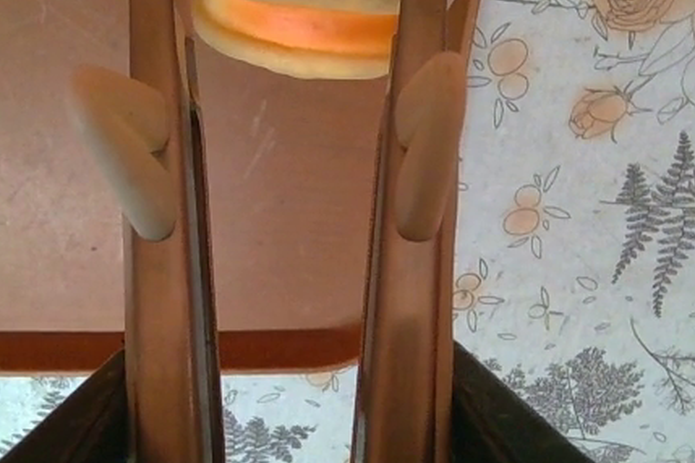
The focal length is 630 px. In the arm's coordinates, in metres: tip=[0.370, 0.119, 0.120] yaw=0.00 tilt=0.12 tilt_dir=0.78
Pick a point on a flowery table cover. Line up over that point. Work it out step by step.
Flowery table cover: at (621, 287)
Where the gripper would land: (253, 138)
Gap right in the picture ≈ 0.136 m
Gap up in the picture ≈ -0.069 m
Picture right, in the arm's axes = (cos(yaw), sin(yaw)) = (cos(0.00), sin(0.00)) = (1.000, 0.000)
Picture up, in the arm's axes = (-sin(yaw), cos(yaw)) = (0.000, 1.000)
Move = gap right × picture right + gap up × picture up = 0.136 × (1.000, 0.000) + (-0.069) × (0.000, 1.000) = (0.136, -0.069) m
Target = tip + move = (0.370, 0.119) + (0.136, -0.069) = (0.506, 0.050) m
Length of the move = √(0.136² + (-0.069)²) = 0.153 m
Lined up before the move (within 0.02 m)? 0.153 ≥ 0.02, so no
